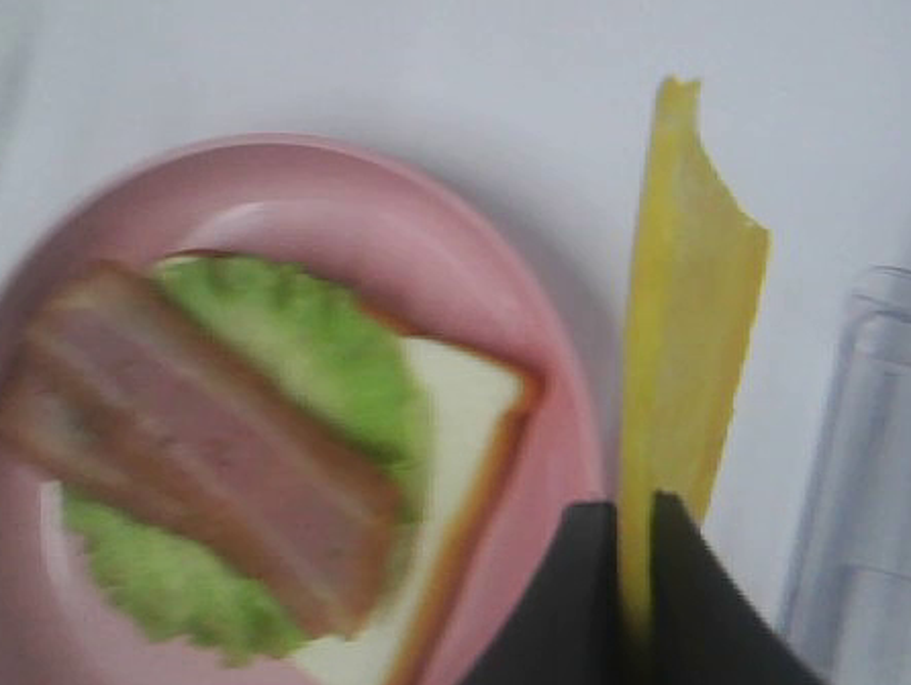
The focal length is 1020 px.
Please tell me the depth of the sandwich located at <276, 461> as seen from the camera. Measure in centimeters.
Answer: 28.6 centimetres
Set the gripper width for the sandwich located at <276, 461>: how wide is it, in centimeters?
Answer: 15.0 centimetres
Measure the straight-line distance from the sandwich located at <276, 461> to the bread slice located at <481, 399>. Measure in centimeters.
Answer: 5.9 centimetres
